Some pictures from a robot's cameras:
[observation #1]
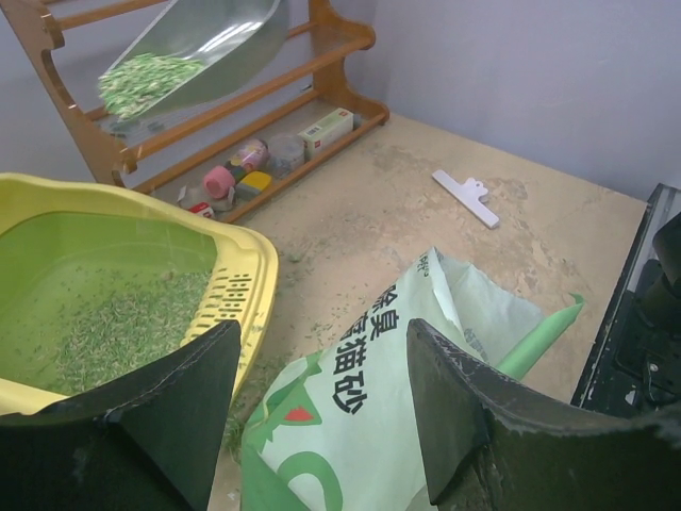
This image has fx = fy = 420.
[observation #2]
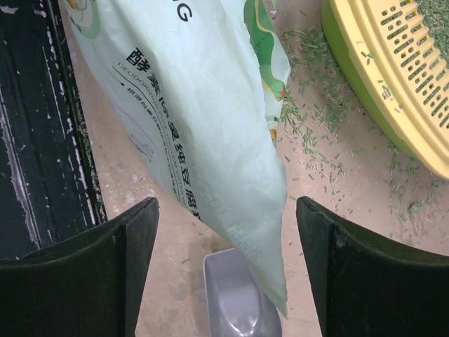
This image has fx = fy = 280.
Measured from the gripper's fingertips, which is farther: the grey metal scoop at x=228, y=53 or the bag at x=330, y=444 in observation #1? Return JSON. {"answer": "grey metal scoop"}
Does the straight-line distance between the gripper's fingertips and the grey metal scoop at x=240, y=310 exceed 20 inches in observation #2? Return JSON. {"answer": false}
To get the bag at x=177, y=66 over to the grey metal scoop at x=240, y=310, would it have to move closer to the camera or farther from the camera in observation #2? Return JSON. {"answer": "farther"}
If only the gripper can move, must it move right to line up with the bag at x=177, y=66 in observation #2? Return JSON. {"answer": false}
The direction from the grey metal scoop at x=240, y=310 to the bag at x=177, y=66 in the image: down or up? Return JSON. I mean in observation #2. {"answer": "up"}
